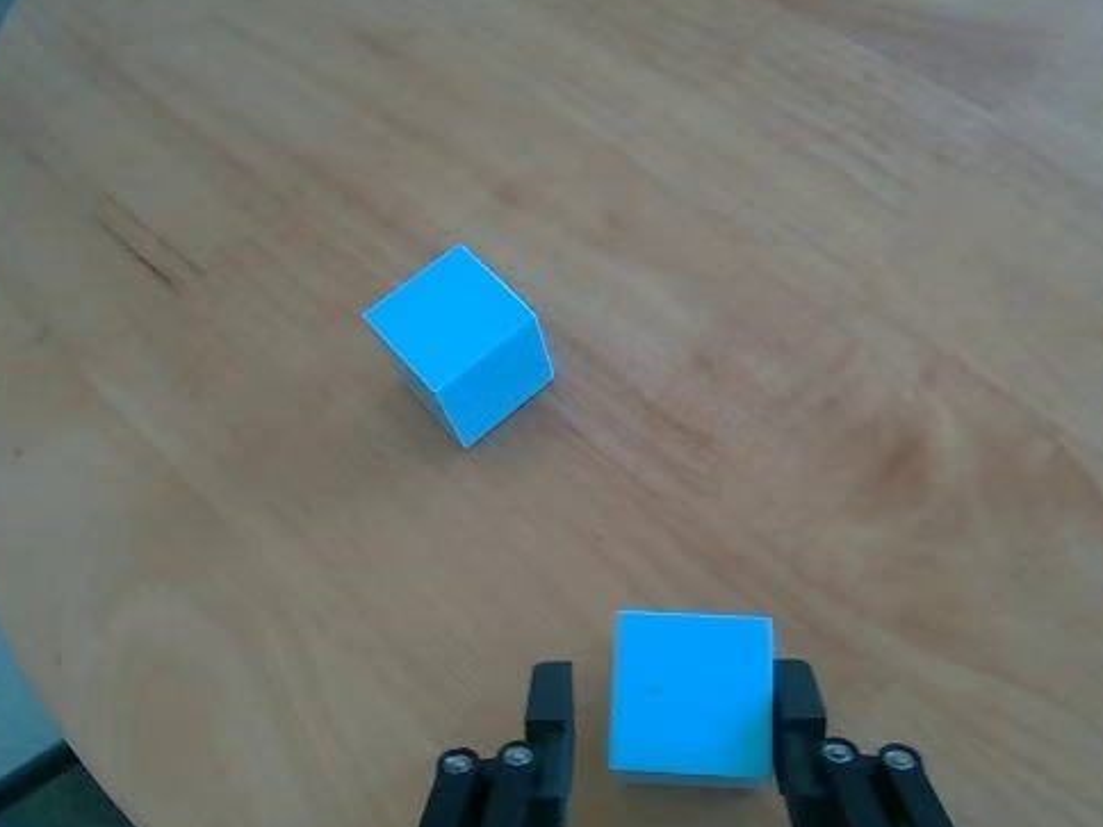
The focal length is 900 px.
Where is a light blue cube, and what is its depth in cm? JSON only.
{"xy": [468, 342], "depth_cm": 20.5}
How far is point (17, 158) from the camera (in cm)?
28.7
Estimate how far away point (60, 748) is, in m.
0.952
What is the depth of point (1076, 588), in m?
0.199
